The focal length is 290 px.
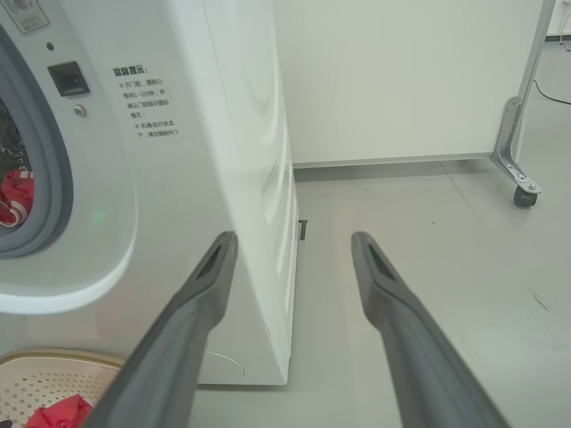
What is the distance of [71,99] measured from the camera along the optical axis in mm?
180

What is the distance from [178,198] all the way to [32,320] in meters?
0.26

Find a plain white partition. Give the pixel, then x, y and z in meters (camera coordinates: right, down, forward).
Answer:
(397, 77), at (0.239, -0.293, 0.658)

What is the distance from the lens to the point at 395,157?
0.76 m

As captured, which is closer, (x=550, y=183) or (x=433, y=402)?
(x=433, y=402)

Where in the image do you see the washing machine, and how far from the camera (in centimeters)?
(188, 148), 17.9 centimeters

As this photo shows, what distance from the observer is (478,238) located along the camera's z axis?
1.885ft

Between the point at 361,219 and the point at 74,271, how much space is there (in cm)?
54.2

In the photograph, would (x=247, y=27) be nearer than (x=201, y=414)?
Yes

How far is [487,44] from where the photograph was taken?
60.8cm

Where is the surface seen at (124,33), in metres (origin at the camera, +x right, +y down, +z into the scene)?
(-0.078, -0.087, 0.146)

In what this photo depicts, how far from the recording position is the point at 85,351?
1.092ft

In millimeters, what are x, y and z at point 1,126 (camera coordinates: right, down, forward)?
(-448, -139, 455)

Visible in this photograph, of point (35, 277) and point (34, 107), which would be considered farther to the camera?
point (35, 277)

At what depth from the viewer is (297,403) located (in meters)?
0.36

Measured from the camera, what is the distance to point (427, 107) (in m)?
0.69

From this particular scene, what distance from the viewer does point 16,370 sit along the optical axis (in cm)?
33.3

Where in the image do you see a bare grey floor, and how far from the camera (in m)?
(438, 268), 0.523 m

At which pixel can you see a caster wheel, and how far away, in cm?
[524, 198], 62.6 cm

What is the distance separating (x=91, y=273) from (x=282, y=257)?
0.22 m

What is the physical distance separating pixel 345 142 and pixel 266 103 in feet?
1.39
